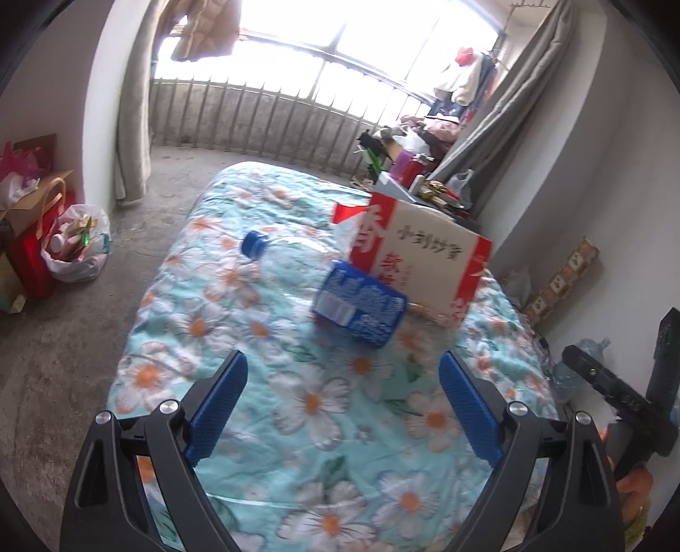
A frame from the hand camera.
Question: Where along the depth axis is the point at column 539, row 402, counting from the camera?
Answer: The depth of the point at column 539, row 402 is 29.5 centimetres.

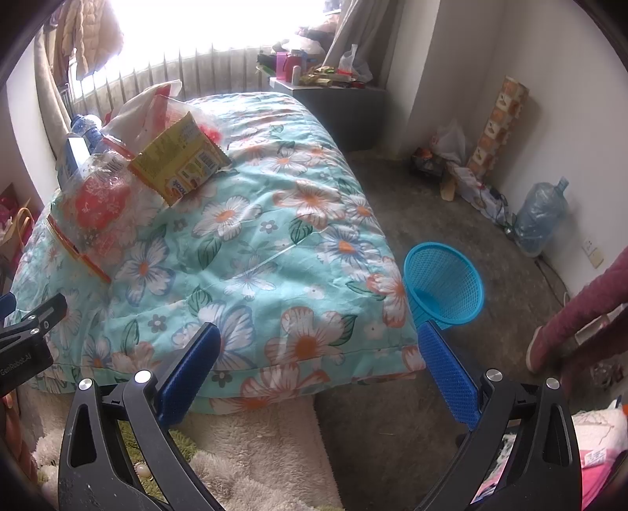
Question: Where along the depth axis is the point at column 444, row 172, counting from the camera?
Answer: The depth of the point at column 444, row 172 is 120.2 centimetres.

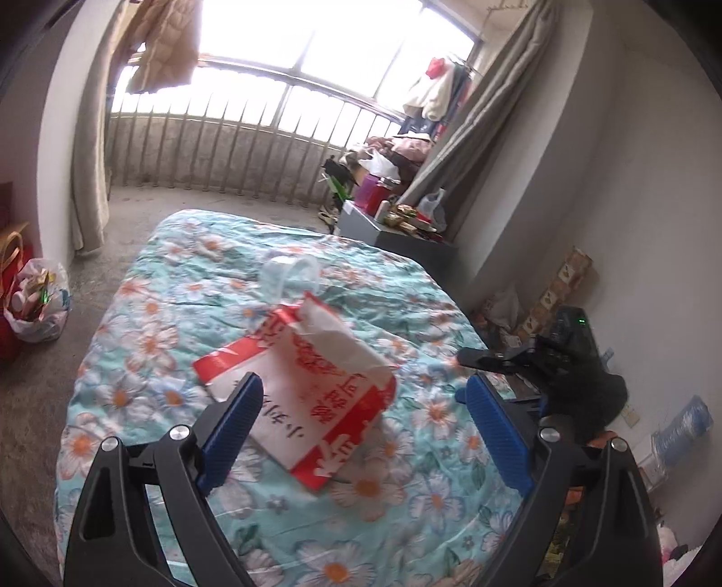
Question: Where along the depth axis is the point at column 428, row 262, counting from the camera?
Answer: The depth of the point at column 428, row 262 is 140.6 centimetres.

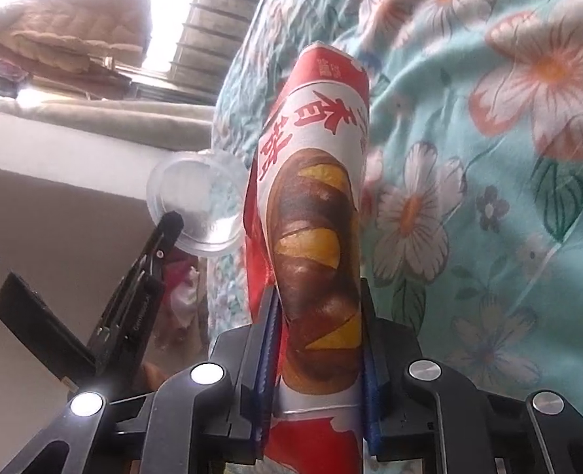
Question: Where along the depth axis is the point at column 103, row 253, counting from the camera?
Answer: The depth of the point at column 103, row 253 is 153.8 centimetres.

